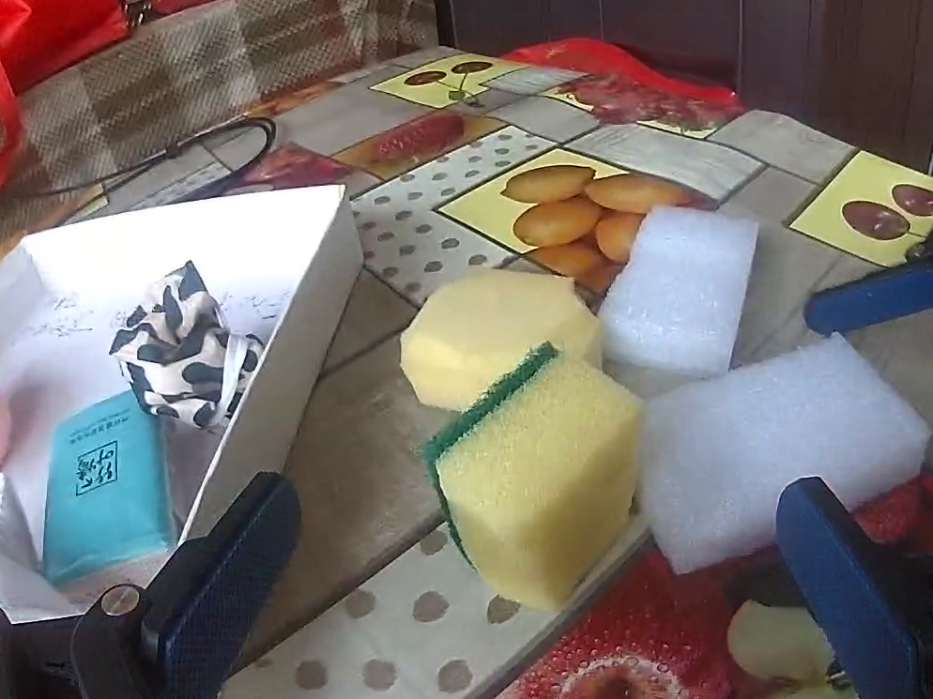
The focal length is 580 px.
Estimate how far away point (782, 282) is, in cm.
23.4
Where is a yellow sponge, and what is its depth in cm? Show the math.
Position in the image: (474, 332)
Opposite edges: (401, 363), (584, 305)
Size in the image = √((584 − 401)² + (363 − 305)²) = 192 px
Real size ≈ 6.3 cm
Depth = focal length × real size / size in the image = 580 × 6.3 / 192 = 19.0 cm
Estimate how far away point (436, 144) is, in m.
0.370
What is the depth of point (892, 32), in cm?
35.9
